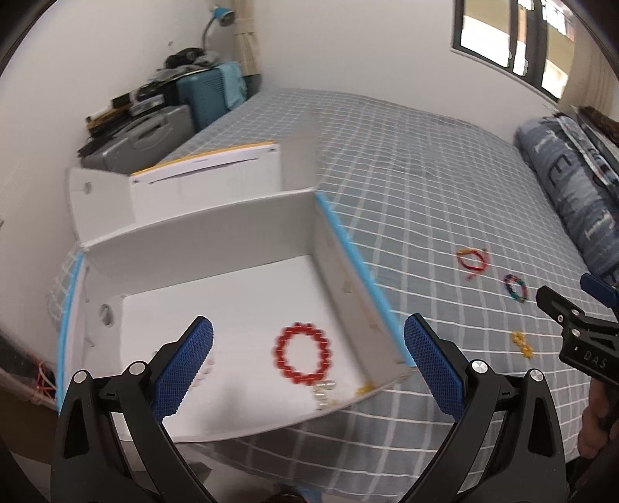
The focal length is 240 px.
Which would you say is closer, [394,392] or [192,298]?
[394,392]

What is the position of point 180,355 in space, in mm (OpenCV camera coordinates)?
(-50, 39, 77)

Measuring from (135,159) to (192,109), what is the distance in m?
0.35

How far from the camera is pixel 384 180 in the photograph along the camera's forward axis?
1.820 feet

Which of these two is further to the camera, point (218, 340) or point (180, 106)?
point (180, 106)

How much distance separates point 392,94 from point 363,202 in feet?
2.80

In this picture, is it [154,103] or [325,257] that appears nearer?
[325,257]

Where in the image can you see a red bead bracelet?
[304, 354]

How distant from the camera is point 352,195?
493 millimetres

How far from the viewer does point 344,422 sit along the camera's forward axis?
8.43 inches

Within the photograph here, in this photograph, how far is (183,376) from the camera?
0.253 feet

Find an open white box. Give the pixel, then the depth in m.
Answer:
(217, 240), 0.291 m

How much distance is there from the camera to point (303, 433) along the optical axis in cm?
20.5

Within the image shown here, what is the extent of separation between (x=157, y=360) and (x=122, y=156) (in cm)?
78.0

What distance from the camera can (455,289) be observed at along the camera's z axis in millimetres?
329

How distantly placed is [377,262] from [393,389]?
0.20 m

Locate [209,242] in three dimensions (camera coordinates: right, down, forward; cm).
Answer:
(-12.7, -1.6, 28.9)

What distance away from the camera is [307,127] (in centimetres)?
77.5

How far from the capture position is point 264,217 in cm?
29.0
